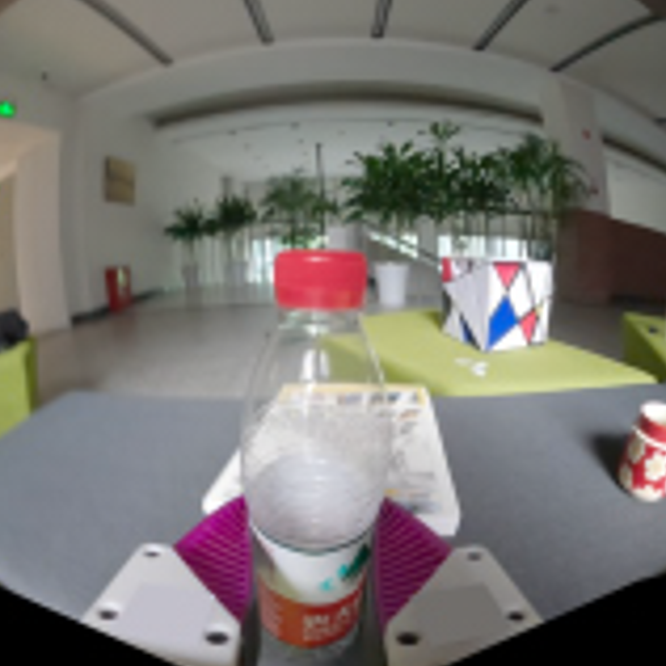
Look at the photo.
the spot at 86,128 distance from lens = 3.33 m
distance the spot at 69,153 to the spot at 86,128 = 0.45 m
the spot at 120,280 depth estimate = 4.31 m
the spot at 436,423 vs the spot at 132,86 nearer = the spot at 436,423
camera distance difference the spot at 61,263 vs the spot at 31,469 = 3.00 m
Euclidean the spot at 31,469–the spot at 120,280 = 4.72 m
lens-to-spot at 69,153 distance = 3.21 m
